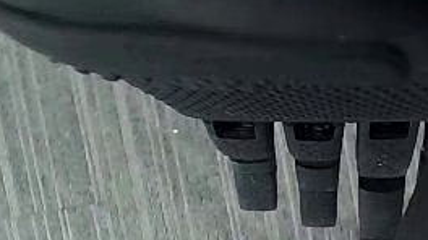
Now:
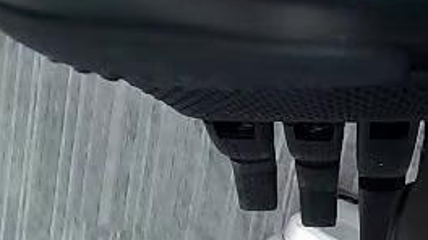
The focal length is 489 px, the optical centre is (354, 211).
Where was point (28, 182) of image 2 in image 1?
out of view
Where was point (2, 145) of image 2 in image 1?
out of view
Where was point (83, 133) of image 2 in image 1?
out of view
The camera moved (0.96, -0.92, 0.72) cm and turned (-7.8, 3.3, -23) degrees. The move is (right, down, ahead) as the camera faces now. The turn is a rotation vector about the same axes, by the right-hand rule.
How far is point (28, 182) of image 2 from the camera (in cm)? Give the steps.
In image 1: out of view, so can't triangulate
Estimated depth ≈ 62.9 cm
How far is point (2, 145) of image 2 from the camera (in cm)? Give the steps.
In image 1: out of view, so can't triangulate
Estimated depth ≈ 62.0 cm
